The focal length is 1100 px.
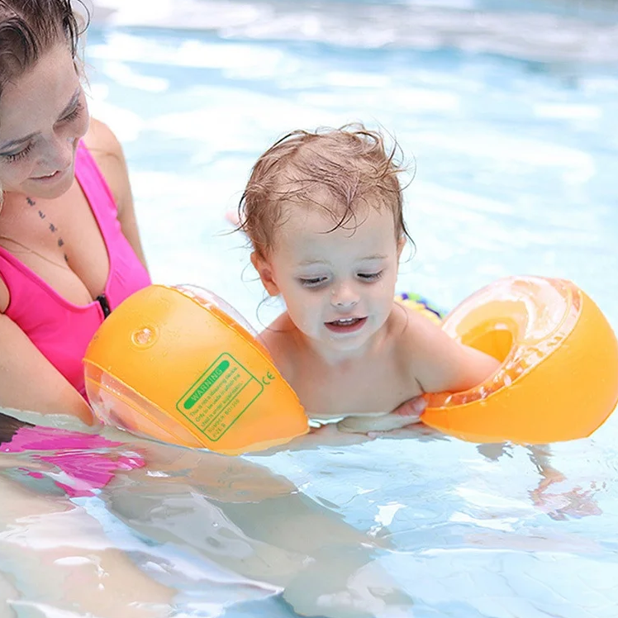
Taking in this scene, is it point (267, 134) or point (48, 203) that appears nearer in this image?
point (48, 203)

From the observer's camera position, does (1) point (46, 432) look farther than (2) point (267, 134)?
No

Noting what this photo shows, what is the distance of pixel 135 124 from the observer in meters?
6.49

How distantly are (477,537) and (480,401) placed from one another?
356 mm

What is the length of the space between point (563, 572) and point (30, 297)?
1455mm

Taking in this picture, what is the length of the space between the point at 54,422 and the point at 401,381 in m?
0.92

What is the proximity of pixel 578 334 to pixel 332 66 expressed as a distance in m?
4.79

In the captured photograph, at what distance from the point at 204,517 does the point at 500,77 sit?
5170 millimetres

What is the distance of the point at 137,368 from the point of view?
269cm

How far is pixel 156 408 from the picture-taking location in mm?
2687

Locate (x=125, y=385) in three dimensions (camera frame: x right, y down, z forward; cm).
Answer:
(-45, 19, 269)

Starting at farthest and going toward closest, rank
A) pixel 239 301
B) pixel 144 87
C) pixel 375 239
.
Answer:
pixel 144 87 → pixel 239 301 → pixel 375 239

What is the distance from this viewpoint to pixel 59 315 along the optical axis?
9.20 ft

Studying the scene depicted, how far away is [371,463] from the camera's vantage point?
10.1 ft

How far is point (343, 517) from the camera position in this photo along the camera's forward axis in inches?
112

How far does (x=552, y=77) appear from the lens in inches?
282

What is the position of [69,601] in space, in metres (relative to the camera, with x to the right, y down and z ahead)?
(-0.52, 0.63, 2.38)

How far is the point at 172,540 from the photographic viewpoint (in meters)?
2.65

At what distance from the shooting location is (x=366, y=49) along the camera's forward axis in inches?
301

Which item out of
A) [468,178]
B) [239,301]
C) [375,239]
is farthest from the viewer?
[468,178]

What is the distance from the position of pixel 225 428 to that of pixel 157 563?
366 millimetres

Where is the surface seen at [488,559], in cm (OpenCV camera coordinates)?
(44, 61, 270)

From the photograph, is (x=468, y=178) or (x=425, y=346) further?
(x=468, y=178)
